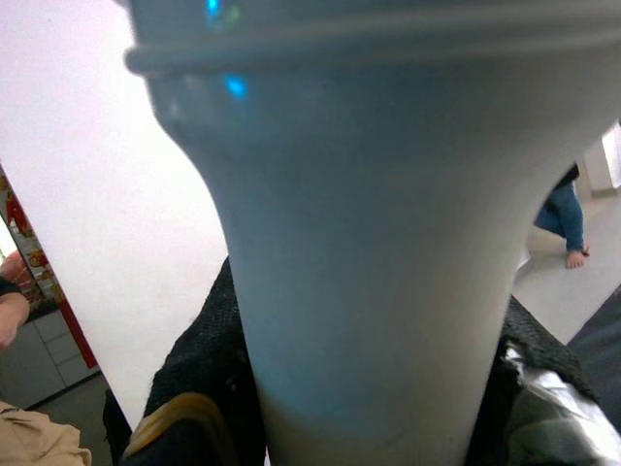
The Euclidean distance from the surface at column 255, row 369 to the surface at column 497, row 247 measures 4.0cm.
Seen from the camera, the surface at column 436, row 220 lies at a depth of 5.2cm.
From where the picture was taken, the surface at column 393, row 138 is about 4.7cm away.
